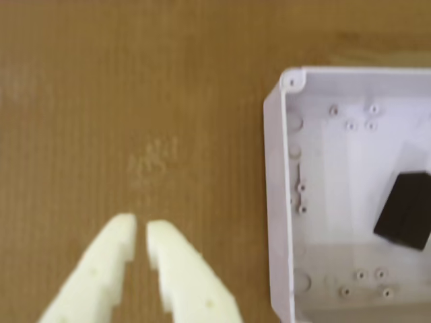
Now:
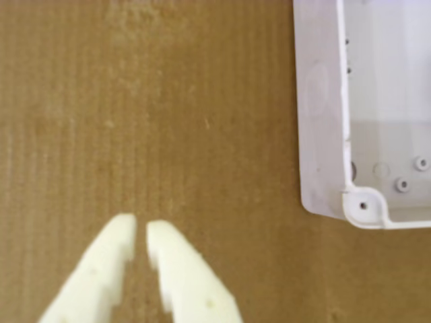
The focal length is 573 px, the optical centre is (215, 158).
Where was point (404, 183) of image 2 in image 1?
[347, 291]
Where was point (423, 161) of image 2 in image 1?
[361, 274]
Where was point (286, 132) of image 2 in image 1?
[260, 252]
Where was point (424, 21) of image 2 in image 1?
[362, 168]
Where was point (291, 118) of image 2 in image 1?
[264, 241]
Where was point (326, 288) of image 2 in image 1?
out of view
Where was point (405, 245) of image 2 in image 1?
out of view
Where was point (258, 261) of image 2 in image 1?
out of view
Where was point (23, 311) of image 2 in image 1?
out of view
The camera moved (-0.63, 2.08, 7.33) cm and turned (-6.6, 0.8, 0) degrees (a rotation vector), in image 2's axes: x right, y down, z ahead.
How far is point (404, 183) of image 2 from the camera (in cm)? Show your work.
In image 1: (347, 291)
Lens distortion: small
Corrected for the turn = (347, 291) rotated by (6.6, -0.8, 0) degrees = (336, 223)
Disparity in x = 336 - 404 = -68 px
Pixels from centre = 336 - 215 = 121 px
Depth = (focal length · move right - pixels from centre · move ahead) / disparity = (573 · (-0.63) - 121 · 7.33) / (-68) = (-360.99 - 886.93) / (-68) = -1247.92 / (-68) = 18.4 cm
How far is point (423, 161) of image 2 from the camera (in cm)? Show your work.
In image 1: (361, 274)
Lens distortion: small
Corrected for the turn = (361, 274) rotated by (6.6, -0.8, 0) degrees = (350, 206)
Disparity in x = 350 - 423 = -73 px
Pixels from centre = 350 - 215 = 135 px
Depth = (focal length · move right - pixels from centre · move ahead) / disparity = (573 · (-0.63) - 135 · 7.33) / (-73) = (-360.99 - 989.55) / (-73) = -1350.54 / (-73) = 18.5 cm
